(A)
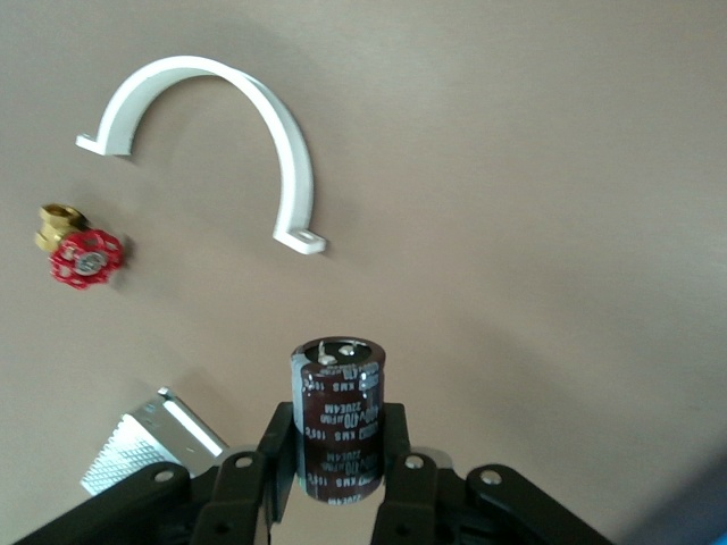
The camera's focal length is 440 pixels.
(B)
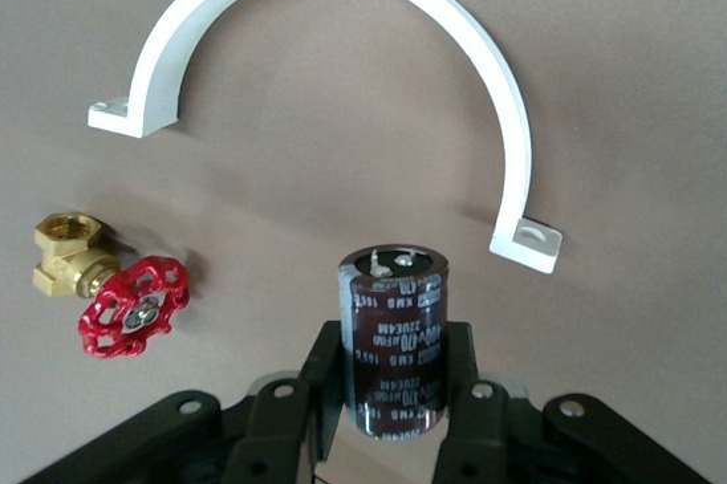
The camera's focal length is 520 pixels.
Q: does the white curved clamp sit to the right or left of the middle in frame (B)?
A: right
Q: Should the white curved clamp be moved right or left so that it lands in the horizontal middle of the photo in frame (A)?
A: right
